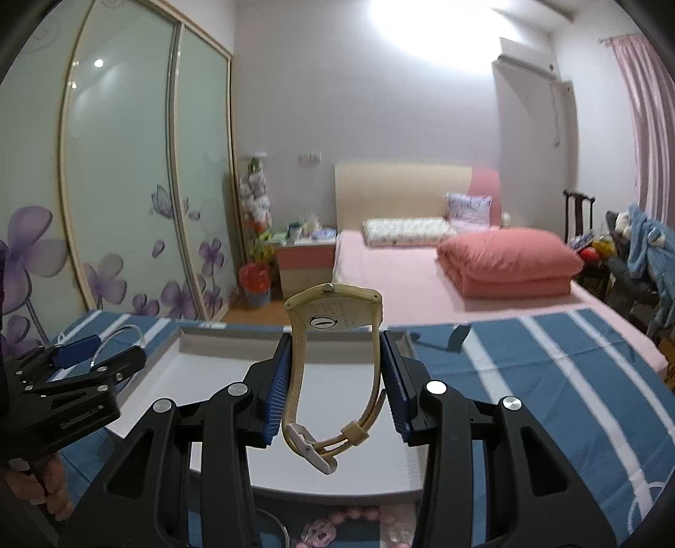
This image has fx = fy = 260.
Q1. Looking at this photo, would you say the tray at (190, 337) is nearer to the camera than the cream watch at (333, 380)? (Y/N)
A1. N

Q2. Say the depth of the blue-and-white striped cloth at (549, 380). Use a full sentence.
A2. The camera is separated from the blue-and-white striped cloth at (549, 380) by 22.4 centimetres.

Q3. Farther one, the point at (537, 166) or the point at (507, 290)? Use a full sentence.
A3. From the camera's viewpoint, the farther of the point at (537, 166) and the point at (507, 290) is the point at (537, 166).

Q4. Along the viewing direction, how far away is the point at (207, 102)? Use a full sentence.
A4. Measured from the camera, the point at (207, 102) is 147.6 centimetres away.

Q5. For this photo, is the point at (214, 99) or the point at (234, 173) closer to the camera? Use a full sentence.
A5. Of the point at (214, 99) and the point at (234, 173), the camera is closer to the point at (214, 99).

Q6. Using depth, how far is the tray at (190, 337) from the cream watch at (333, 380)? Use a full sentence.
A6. The actual distance between the tray at (190, 337) and the cream watch at (333, 380) is close to 22.1 centimetres.

